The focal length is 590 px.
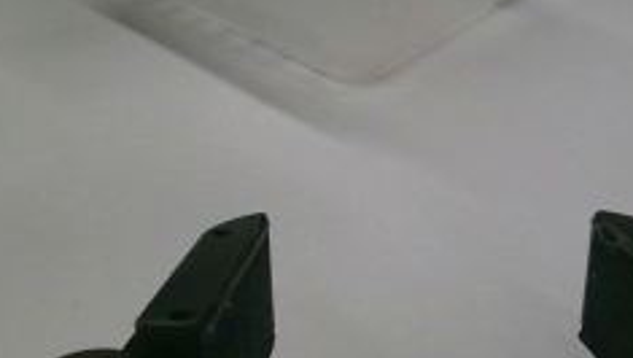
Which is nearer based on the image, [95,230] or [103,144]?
[95,230]

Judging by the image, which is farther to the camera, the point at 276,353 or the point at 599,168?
the point at 599,168

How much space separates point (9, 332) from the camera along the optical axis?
0.601 feet

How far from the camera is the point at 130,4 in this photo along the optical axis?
36.4 cm

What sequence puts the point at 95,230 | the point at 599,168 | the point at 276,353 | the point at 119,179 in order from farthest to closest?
the point at 119,179, the point at 95,230, the point at 599,168, the point at 276,353

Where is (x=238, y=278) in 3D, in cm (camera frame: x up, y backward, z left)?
(-1.4, -8.2, 1.1)

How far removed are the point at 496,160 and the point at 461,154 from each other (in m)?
0.013

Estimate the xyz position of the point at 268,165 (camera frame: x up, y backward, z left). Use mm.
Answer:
(5, -224, 18)

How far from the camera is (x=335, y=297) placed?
17.0 cm

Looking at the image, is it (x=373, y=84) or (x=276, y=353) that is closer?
(x=276, y=353)

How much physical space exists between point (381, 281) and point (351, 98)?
10.1 centimetres

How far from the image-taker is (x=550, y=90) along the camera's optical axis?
9.14 inches

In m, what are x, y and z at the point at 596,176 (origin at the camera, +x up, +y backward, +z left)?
(0.001, -0.190, -0.095)

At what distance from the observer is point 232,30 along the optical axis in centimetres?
31.1

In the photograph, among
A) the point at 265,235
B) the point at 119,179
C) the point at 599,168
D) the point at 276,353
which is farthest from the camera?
the point at 119,179

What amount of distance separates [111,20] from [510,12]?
0.221 m

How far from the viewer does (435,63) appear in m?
0.260

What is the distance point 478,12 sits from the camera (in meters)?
0.280

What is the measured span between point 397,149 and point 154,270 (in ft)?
0.312

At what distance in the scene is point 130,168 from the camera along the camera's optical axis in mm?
238

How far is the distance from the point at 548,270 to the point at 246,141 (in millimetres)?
128

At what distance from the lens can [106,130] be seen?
26.1 cm

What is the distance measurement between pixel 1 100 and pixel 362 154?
0.184 m
